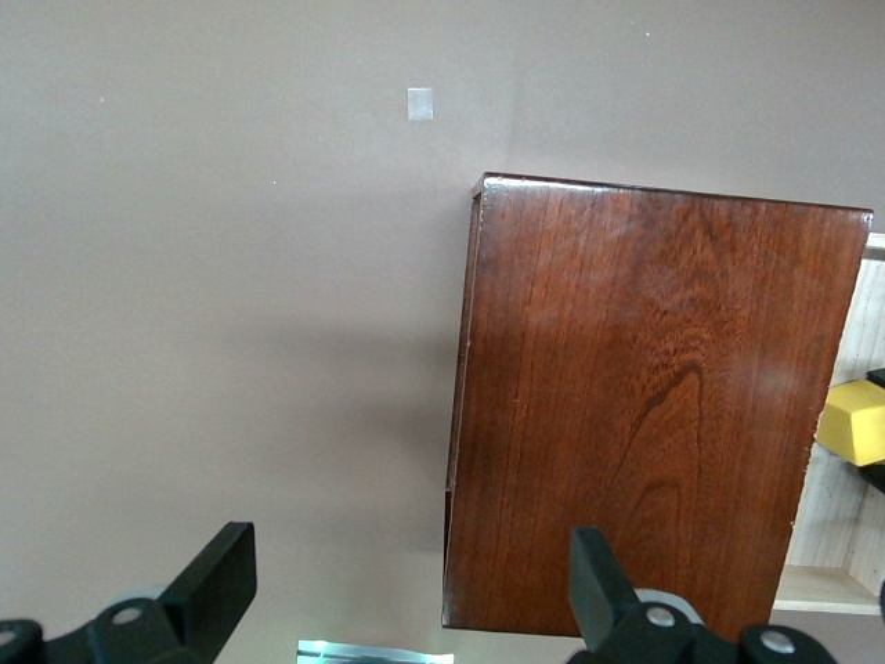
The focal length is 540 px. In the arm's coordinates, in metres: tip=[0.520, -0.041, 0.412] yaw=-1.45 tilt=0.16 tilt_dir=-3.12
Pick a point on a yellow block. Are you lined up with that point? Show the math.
Yellow block: pixel (852, 421)
Where the gripper would land: (442, 299)
Offset right in the image: about 0.330 m
Offset up in the image: about -0.075 m
Image right, in the arm's axes = (cos(yaw), sin(yaw)) = (cos(-1.45), sin(-1.45)) = (0.121, -0.993)
Image up, in the arm's axes = (-sin(yaw), cos(yaw)) = (0.993, 0.121)
Move = offset right * image right + offset up * image up = 0.330 * (0.121, -0.993) + (-0.075) * (0.993, 0.121) = (-0.035, -0.337) m
Goal = tip + move = (0.520, -0.041) + (-0.035, -0.337) = (0.485, -0.378) m
Distance to move = sqrt((-0.035)^2 + (-0.337)^2) = 0.339 m
Lined up (within 0.02 m)? 0.339 >= 0.02, so no
